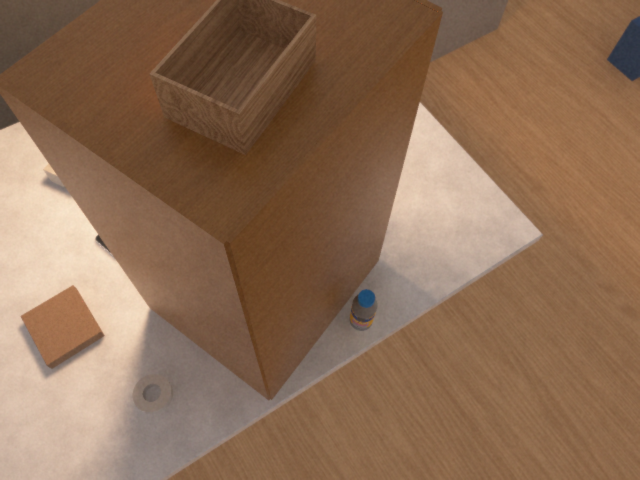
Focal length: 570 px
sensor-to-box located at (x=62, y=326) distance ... 41.5in
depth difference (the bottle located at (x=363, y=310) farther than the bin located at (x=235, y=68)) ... 17.6in
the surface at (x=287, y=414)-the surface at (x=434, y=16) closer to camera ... The surface at (x=434, y=16)
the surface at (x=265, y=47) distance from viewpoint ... 22.5in
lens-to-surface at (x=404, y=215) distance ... 47.5in
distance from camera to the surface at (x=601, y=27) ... 95.8in
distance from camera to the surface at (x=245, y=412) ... 39.8in
